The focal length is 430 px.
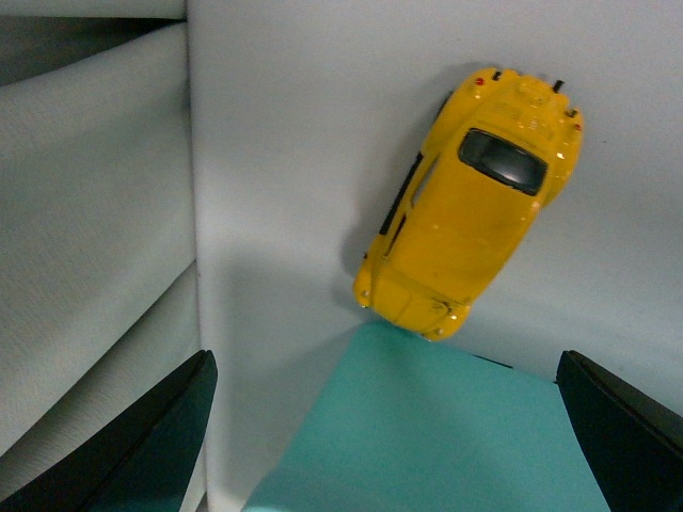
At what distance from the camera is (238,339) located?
242mm

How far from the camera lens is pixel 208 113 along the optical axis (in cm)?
17.8

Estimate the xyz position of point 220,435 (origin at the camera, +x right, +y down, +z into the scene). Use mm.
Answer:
(-84, 121, 294)

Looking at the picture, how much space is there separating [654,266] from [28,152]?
8.20 inches

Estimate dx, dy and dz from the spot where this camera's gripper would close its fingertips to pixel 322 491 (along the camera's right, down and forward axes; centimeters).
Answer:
(-1.4, 4.6, 2.3)

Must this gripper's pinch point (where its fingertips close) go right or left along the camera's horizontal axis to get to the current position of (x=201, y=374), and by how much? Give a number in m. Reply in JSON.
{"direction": "left", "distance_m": 0.039}

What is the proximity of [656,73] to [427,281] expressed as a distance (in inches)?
3.74

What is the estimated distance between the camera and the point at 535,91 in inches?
5.00

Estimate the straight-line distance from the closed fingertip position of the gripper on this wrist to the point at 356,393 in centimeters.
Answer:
6.7

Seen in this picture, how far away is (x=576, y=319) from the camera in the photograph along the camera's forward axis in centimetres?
17.9

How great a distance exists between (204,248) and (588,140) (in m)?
0.174

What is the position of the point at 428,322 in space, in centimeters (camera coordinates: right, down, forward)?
(3.4, 2.4, 16.6)

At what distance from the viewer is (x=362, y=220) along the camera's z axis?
0.183 m

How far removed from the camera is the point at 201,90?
174 mm

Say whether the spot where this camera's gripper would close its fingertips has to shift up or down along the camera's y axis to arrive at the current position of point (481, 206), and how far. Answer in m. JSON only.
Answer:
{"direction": "up", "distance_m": 0.038}

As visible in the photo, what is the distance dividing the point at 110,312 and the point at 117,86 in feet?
0.267

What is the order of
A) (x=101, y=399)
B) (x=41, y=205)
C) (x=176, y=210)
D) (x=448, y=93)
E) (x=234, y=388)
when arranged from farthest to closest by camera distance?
(x=234, y=388) > (x=176, y=210) > (x=101, y=399) > (x=448, y=93) > (x=41, y=205)

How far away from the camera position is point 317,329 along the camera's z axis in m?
0.221

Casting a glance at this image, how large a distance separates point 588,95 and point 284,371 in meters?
0.194

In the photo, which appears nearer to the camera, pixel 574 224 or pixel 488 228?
pixel 488 228

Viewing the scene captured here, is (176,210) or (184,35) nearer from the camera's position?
(184,35)

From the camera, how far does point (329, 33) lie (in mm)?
149

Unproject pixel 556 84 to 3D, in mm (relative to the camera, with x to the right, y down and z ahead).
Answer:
(69, -57, 135)

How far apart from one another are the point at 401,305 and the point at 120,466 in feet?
0.380

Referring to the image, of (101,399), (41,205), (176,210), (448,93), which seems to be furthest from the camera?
(176,210)

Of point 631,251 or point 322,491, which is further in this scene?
point 631,251

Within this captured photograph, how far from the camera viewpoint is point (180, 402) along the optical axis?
81 millimetres
